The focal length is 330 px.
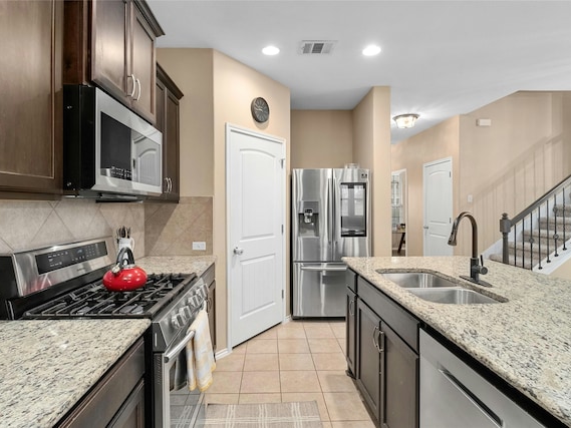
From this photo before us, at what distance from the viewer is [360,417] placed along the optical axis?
2114 millimetres

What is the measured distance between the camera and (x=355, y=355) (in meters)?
2.31

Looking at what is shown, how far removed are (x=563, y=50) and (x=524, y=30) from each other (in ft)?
2.31

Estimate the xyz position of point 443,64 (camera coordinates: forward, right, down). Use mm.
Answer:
(3391, 1572, -1497)

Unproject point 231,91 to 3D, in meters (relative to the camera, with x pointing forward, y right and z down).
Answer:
(3.10, -0.51, -1.15)

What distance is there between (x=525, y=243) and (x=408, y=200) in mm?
2155

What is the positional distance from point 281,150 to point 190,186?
1.23 metres

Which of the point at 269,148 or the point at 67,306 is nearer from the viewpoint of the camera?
the point at 67,306

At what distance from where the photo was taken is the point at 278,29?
2628mm

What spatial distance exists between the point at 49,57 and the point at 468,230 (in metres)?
5.61

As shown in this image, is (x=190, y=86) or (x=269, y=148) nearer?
(x=190, y=86)

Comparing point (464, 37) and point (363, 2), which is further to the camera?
point (464, 37)

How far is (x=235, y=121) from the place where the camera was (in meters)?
3.14

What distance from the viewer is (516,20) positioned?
260 cm

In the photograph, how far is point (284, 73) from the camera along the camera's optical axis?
350 centimetres

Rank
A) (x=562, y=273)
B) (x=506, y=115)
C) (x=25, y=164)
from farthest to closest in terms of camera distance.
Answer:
1. (x=506, y=115)
2. (x=562, y=273)
3. (x=25, y=164)

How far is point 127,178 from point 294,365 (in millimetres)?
2055

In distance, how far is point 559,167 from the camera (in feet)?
17.7

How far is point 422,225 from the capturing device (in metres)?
6.27

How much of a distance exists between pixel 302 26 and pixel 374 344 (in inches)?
92.3

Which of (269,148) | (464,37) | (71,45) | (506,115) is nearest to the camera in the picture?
(71,45)

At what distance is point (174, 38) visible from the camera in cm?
272

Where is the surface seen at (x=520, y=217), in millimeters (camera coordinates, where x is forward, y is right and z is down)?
(4560, 3123, 39)
